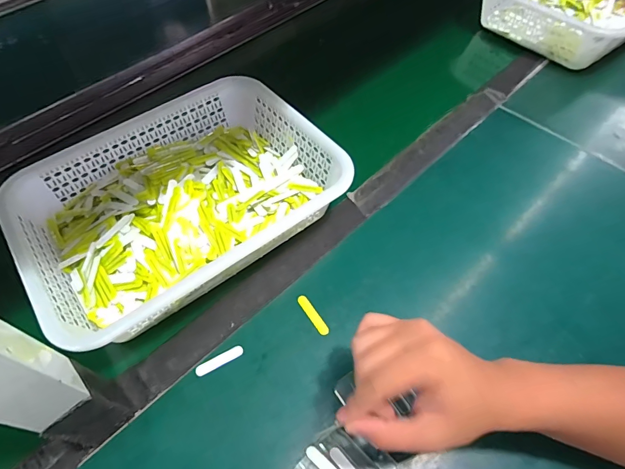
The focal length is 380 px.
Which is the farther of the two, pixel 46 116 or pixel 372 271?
pixel 46 116

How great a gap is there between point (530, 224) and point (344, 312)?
26.7cm

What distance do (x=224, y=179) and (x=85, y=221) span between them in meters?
0.179

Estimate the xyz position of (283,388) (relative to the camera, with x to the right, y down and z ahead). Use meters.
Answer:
(-0.030, 0.155, 0.379)

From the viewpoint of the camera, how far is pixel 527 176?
53.9 cm

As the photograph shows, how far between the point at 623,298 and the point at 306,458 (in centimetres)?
40.7

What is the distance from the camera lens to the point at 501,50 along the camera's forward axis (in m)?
0.737

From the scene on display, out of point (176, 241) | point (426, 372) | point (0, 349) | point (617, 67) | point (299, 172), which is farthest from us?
point (617, 67)

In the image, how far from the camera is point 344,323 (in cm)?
41.6

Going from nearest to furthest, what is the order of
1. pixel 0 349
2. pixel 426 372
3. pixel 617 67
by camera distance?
pixel 0 349
pixel 426 372
pixel 617 67

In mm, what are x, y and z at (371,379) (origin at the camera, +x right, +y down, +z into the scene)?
(42, 105, 274)

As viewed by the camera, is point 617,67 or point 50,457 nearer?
point 50,457

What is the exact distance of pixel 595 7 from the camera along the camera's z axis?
707 millimetres

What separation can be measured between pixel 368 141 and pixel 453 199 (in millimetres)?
844

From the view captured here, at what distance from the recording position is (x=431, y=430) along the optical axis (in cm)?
26.1

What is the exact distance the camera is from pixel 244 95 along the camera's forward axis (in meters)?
0.539

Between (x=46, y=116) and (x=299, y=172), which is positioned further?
(x=46, y=116)

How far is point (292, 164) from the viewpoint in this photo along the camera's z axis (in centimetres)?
52.5

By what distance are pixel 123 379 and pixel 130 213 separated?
18.7cm

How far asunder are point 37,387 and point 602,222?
2.054 feet

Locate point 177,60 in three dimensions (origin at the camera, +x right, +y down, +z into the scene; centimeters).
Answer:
(-25.6, -32.7, 70.7)

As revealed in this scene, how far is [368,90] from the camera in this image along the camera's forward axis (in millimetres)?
1243

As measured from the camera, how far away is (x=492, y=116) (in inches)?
23.83
